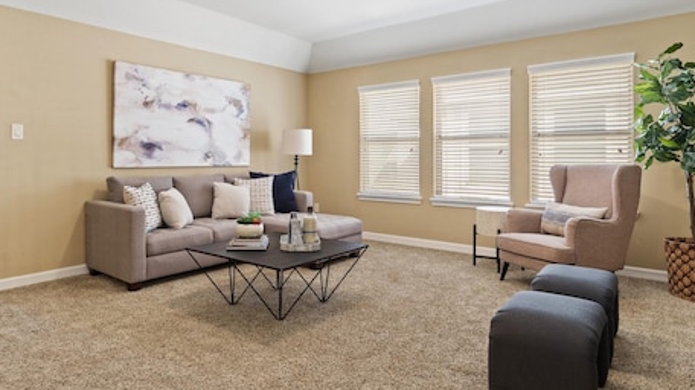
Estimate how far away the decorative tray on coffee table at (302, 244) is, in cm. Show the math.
Endpoints: (279, 242), (321, 245)
Physical size ≈ 30.4 cm
Apparent size = √((321 - 279)² + (245 - 242)²) = 42 px
Focal length ≈ 460 px
Distance = focal length · physical size / apparent size = 460 · 30.4 / 42 = 333.0 cm
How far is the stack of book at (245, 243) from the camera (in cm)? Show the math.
Endpoints: (227, 242), (269, 242)
Physical size ≈ 30.1 cm
Apparent size = 269 - 227 = 42 px
Distance = focal length · physical size / apparent size = 460 · 30.1 / 42 = 329.7 cm
